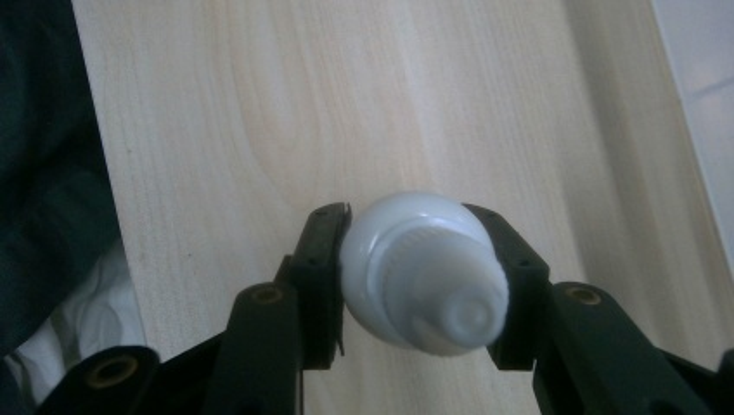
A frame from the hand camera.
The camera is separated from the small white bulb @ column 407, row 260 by 3 in.
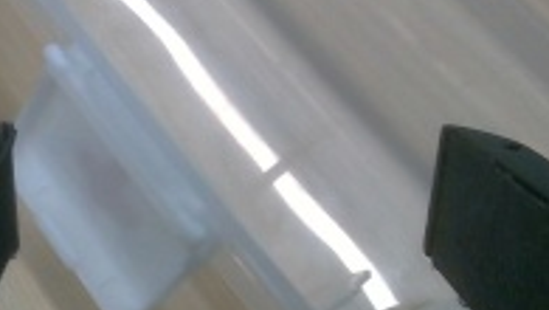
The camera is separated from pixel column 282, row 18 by 11 in.
